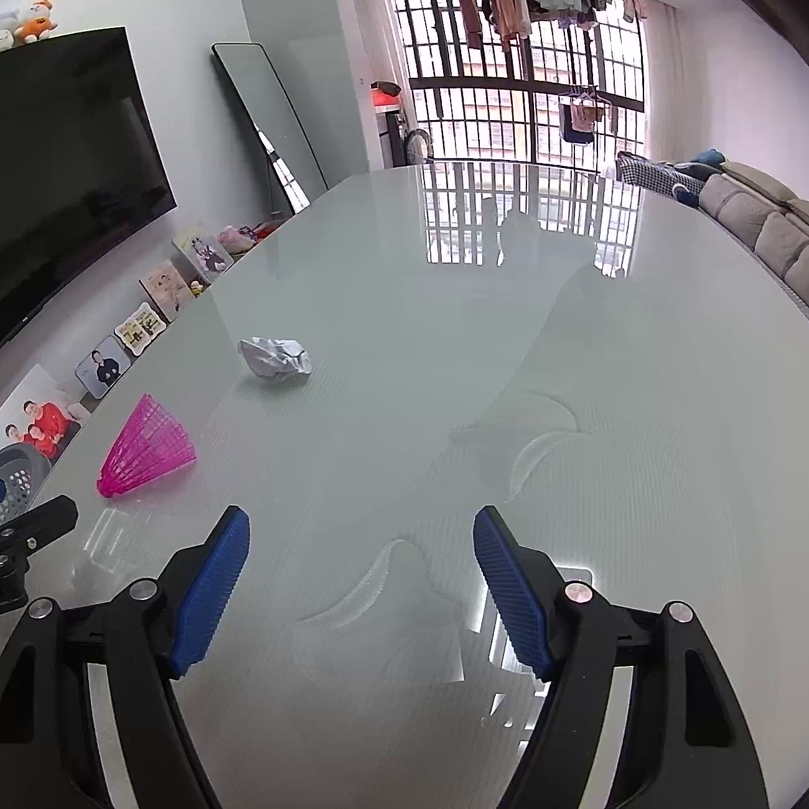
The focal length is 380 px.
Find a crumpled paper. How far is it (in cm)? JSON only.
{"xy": [277, 356], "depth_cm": 23.5}
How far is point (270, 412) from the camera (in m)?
0.246
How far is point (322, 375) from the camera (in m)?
0.264
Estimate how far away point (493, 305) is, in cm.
29.5
